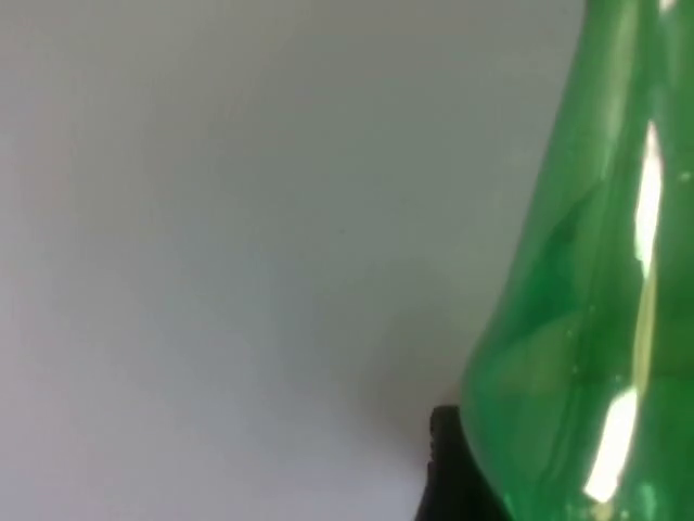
Operator: Estimate, in the real 3D scene, the distance from point 501,72 to point 41,25. Report lengths in metres.
Robot: Roughly 0.071 m.
Operator: How far from point 273,159 is point 292,121 in metres?
Robot: Roughly 0.007 m.
Operator: If I'm looking through this camera, how far away is point 53,437 in metres?
Robot: Roughly 0.122 m.
Operator: Depth to point 53,300, please. Report lengths in metres.
Robot: Roughly 0.114 m.
Operator: How far does point 41,25 lie from the point of view of this shot in metres?
Robot: Roughly 0.101 m.
Operator: How far is point 53,437 from point 53,300 in metres?
Robot: Roughly 0.027 m.
Operator: Estimate how far from the lens point 501,72 is. Report lengths in metres.
Robot: Roughly 0.105 m.
